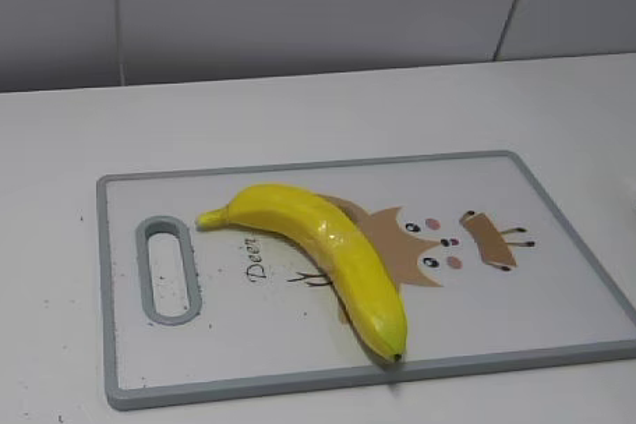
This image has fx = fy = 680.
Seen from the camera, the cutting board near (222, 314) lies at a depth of 45 centimeters.
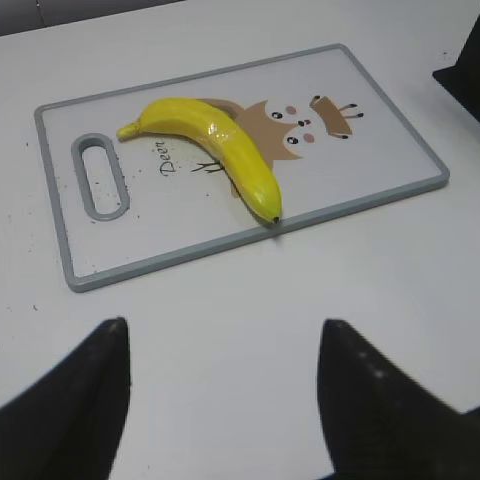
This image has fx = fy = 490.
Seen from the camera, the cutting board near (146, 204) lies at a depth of 43 centimeters.
